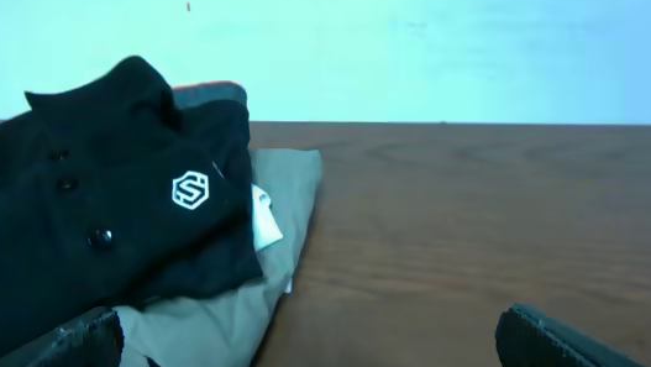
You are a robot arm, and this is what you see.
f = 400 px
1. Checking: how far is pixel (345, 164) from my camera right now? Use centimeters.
50.4
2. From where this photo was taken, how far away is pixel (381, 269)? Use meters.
0.345
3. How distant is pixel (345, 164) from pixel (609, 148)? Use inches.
14.1
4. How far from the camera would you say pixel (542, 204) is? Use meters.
0.433
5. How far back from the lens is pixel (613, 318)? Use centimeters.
30.6
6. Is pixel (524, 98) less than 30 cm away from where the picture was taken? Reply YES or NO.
NO
